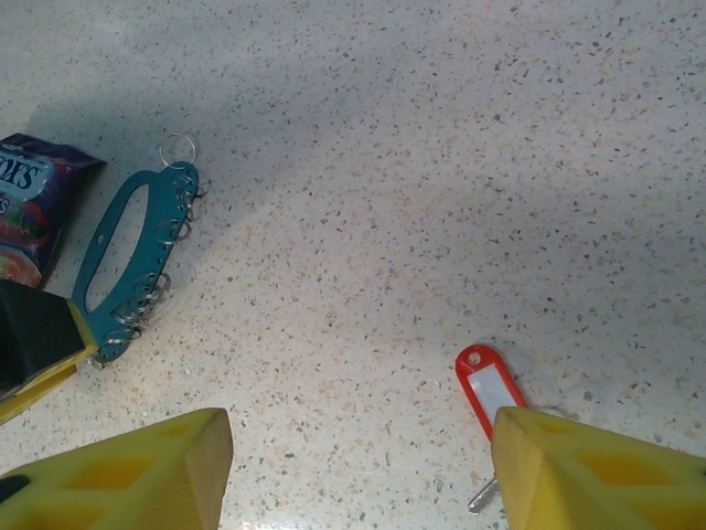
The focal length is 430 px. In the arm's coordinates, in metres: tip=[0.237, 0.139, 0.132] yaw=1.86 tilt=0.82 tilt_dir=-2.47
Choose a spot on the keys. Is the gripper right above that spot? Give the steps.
Keys: at (485, 387)
Where the gripper would land: (457, 413)
Error right in the picture ≈ 0.014 m
Error up in the picture ≈ 0.012 m
Picture right, in the arm's axes = (cos(yaw), sin(yaw)) = (cos(1.86), sin(1.86)) = (-0.285, 0.958)
Picture up, in the arm's axes = (-sin(yaw), cos(yaw)) = (-0.958, -0.285)
Move = error right × picture right + error up × picture up = 0.014 × (-0.285, 0.958) + 0.012 × (-0.958, -0.285) = (-0.015, 0.010) m
Target = tip + move = (0.237, 0.139) + (-0.015, 0.010) = (0.222, 0.149) m
Length of the move = √((-0.015)² + 0.010²) = 0.018 m
Lined up (within 0.02 m)? 0.018 < 0.02, so yes
